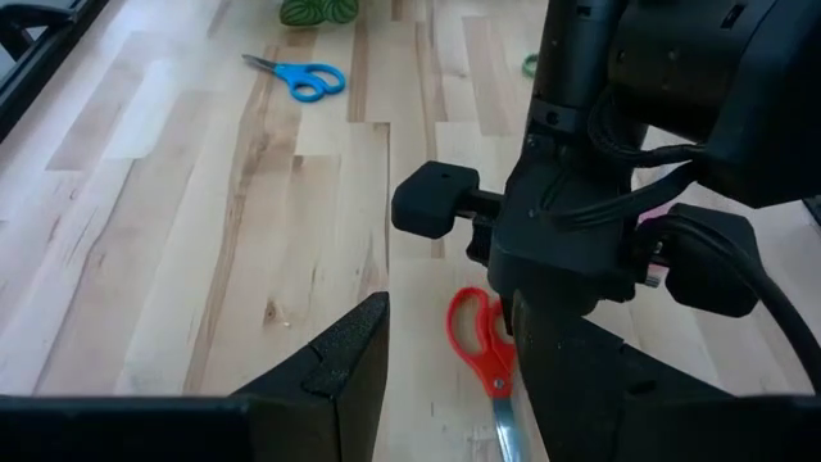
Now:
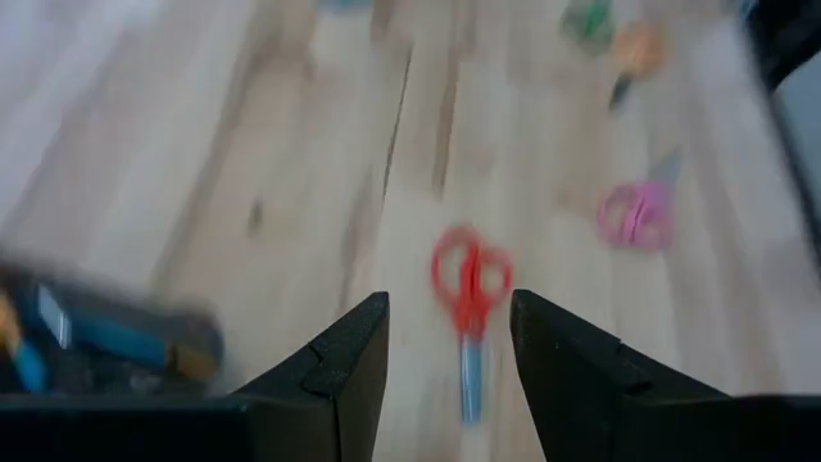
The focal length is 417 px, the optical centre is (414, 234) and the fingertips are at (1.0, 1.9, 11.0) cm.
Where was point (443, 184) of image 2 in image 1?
[442, 245]
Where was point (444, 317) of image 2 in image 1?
[471, 375]
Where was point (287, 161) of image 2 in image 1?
[292, 253]
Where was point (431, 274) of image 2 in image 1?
[448, 337]
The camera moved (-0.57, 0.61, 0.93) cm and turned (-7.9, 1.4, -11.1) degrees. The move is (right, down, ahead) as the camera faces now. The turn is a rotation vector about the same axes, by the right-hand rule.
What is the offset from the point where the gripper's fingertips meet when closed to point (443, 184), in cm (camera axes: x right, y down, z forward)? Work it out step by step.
Match in image 1: (442, 245)
Lens distortion: small
Without the rotation = (442, 245) rotated by (7.9, -1.4, 11.1) degrees = (435, 192)
Disparity in x = 435 - 443 = -8 px, too small to triangulate
Depth ≈ 31.7 cm
Right of the camera = (x - centre x) × depth / focal length = (443 - 414) × 31.7 / 417 = 2.2 cm
Down from the camera = (y - centre y) × depth / focal length = (184 - 234) × 31.7 / 417 = -3.8 cm
Offset = (right, down, depth) - fingertips = (2.2, -3.8, 31.7) - (1.0, 1.9, 11.0) = (1.2, -5.7, 20.7) cm
Between the fingers? no
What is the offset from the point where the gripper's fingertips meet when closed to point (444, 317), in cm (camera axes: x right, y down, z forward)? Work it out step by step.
Match in image 1: (471, 375)
Lens distortion: small
Without the rotation = (471, 375) rotated by (7.9, -1.4, 11.1) degrees = (437, 320)
Disparity in x = 437 - 444 = -7 px, too small to triangulate
Depth ≈ 27.0 cm
Right of the camera = (x - centre x) × depth / focal length = (444 - 414) × 27.0 / 417 = 1.9 cm
Down from the camera = (y - centre y) × depth / focal length = (317 - 234) × 27.0 / 417 = 5.4 cm
Offset = (right, down, depth) - fingertips = (1.9, 5.4, 27.0) - (1.0, 1.9, 11.0) = (0.9, 3.5, 16.0) cm
Between the fingers? no
